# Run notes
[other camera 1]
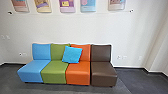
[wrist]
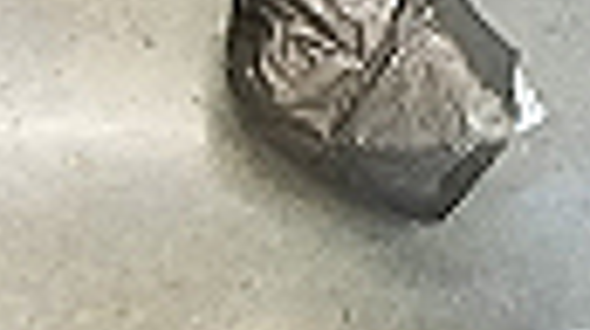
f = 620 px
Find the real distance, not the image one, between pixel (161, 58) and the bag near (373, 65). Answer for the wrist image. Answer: 29.5 centimeters.
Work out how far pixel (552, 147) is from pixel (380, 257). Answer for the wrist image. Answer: 37.6 centimeters.
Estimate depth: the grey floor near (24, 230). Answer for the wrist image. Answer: 72.8 centimeters.
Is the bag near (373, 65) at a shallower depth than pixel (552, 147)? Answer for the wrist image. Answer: Yep.
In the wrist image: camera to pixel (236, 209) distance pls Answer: 79.3 centimeters.
